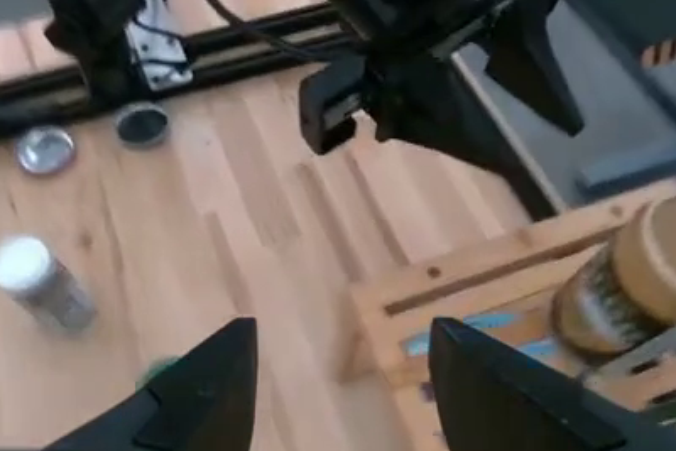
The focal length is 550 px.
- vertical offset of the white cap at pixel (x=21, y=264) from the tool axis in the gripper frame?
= down 10.1 cm
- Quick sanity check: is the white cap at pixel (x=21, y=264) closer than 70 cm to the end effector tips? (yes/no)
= yes
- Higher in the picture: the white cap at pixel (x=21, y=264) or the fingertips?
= the white cap at pixel (x=21, y=264)
